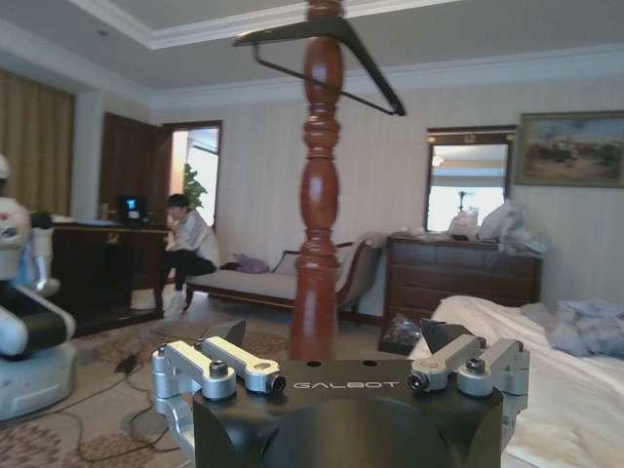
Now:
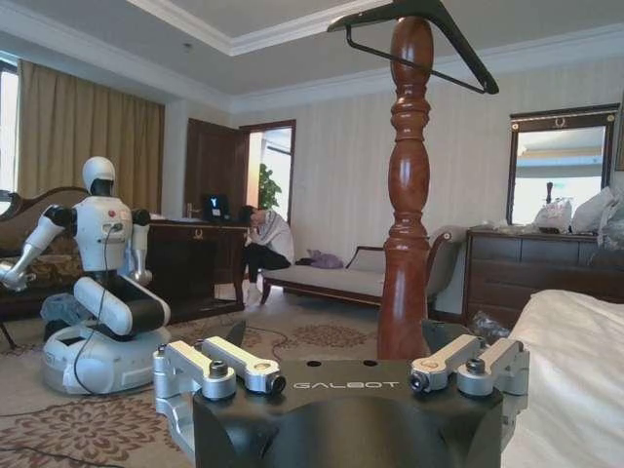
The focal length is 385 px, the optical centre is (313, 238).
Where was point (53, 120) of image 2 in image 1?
out of view
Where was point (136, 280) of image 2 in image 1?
[37, 290]
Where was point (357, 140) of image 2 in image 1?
[284, 145]
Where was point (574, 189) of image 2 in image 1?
[483, 198]
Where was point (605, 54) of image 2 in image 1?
[506, 80]
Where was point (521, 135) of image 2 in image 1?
[436, 147]
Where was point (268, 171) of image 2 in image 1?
[193, 171]
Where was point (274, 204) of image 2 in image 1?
[199, 206]
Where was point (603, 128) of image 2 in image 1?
[505, 145]
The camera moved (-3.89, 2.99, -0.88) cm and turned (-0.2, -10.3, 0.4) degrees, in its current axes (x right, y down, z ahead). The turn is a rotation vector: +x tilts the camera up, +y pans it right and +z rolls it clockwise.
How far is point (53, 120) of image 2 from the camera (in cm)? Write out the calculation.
Match in image 1: out of view, so can't triangulate
Depth by eye ≈ 391.2 cm
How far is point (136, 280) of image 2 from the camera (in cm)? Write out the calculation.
Match in image 1: (37, 290)
Lens distortion: small
With the camera's turn undone = (37, 290) rotated by (0.2, 10.3, -0.4) degrees = (131, 285)
Disparity in x = 131 - 136 = -5 px, too small to triangulate
Depth by eye ≈ 221.5 cm
